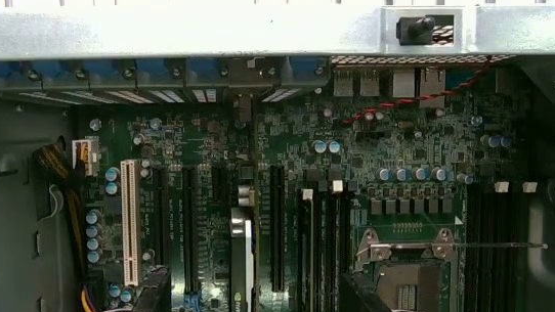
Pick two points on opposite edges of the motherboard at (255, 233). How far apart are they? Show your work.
True span ≈ 31.1 cm
Edge pixels: (86, 244), (520, 217)
Span in the image = √((520 - 86)² + (244 - 217)²) = 435 px
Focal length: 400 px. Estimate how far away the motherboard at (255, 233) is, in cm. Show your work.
Distance from the camera = focal length × true span / span in the image = 400 × 31.1 / 435 = 28.6 cm
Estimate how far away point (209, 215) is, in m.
0.285
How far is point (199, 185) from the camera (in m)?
0.284
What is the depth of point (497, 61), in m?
0.246
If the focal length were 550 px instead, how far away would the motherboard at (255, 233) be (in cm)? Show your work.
Distance from the camera = focal length × true span / span in the image = 550 × 31.1 / 435 = 39.3 cm
